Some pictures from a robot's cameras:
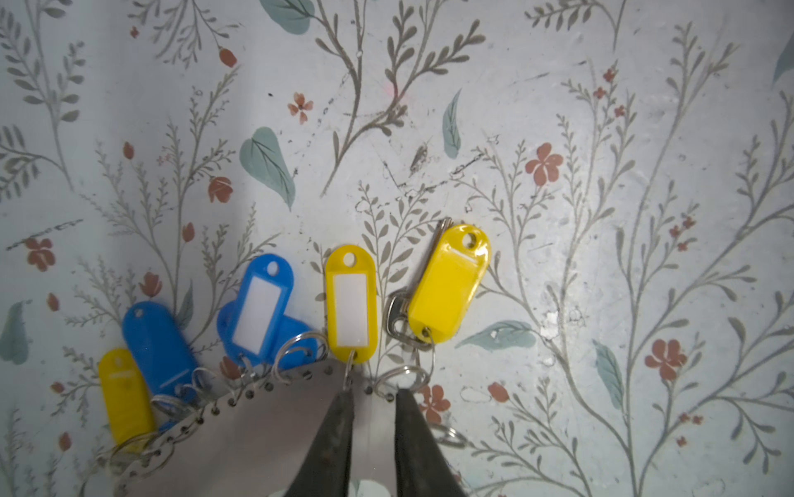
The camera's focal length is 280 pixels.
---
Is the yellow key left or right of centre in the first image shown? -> left
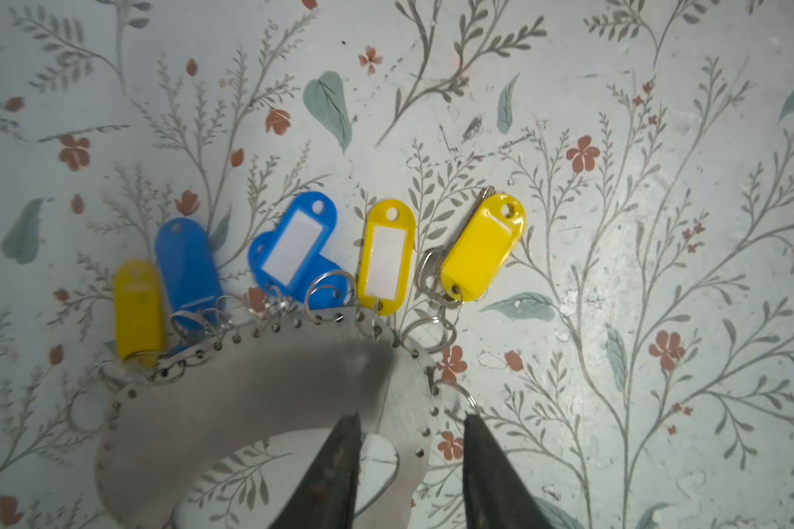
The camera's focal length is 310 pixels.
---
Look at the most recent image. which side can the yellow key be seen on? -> left
